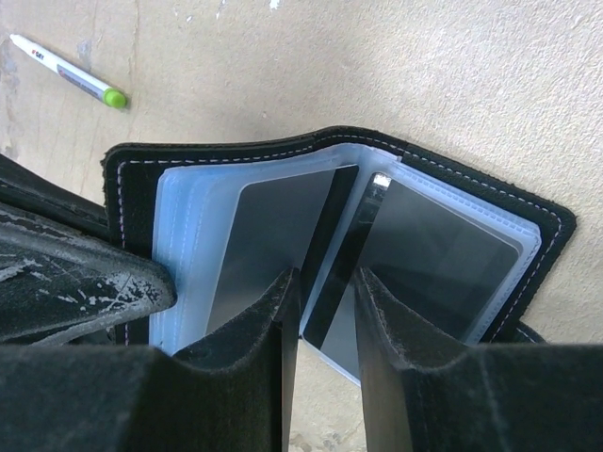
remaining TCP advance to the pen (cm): 13.0
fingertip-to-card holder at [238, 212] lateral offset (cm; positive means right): -2.5
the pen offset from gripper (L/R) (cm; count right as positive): -13.4
